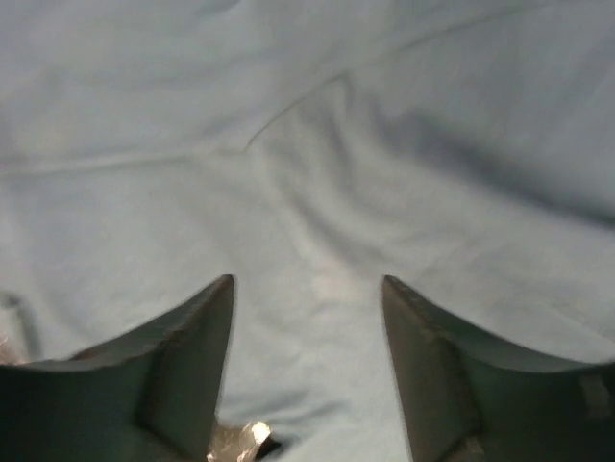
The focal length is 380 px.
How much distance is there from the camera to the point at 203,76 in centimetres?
23.0

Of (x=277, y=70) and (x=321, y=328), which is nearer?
(x=277, y=70)

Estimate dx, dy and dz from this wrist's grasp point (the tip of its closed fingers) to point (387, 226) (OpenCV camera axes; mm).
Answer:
(49, -25, 85)

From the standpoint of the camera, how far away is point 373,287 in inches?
10.01

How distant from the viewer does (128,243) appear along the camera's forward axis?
30.6cm

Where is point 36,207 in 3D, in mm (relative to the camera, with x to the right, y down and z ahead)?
(-237, -24, 322)

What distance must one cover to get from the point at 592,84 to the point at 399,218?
0.11 meters

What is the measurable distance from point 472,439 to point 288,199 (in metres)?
0.19

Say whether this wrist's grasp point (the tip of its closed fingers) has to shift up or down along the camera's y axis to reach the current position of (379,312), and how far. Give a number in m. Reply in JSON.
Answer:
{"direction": "down", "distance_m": 0.034}

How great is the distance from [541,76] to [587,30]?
0.078 feet

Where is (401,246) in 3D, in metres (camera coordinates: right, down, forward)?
(0.057, 0.007, 0.237)

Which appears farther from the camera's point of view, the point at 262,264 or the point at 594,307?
the point at 262,264

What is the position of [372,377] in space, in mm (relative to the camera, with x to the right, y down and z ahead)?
(46, 108, 286)

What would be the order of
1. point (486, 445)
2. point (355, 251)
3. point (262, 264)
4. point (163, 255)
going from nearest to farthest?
1. point (486, 445)
2. point (355, 251)
3. point (262, 264)
4. point (163, 255)

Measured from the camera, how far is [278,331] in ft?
0.97

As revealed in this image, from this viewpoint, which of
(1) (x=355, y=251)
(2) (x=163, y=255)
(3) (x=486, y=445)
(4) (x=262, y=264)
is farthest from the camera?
(2) (x=163, y=255)

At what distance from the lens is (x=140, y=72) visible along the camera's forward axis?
9.51 inches

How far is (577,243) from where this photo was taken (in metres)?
0.20

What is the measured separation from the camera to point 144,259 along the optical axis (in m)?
0.31

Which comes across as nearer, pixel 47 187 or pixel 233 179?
pixel 233 179

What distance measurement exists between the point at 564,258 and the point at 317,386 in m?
0.20

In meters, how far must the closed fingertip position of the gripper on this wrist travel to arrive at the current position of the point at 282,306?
0.14

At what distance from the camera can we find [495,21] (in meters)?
0.18

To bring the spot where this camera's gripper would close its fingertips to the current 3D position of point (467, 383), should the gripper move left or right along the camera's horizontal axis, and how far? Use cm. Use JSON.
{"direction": "right", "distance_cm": 3.1}

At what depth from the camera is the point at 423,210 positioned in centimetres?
22.4

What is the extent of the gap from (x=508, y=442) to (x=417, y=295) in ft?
0.20

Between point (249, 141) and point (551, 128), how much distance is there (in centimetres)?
16.8
